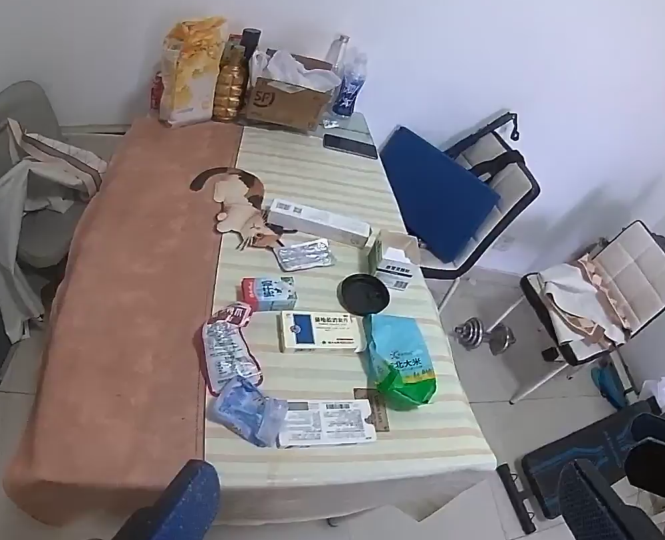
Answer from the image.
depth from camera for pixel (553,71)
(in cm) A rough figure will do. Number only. 121
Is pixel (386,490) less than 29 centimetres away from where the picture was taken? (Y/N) N
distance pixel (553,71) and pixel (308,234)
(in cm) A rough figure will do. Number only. 111
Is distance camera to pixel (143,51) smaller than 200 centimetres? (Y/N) Y
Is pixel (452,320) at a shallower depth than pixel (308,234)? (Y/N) N
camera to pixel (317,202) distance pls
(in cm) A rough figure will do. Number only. 92
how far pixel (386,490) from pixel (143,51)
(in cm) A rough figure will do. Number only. 133
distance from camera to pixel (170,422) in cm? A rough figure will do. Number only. 50
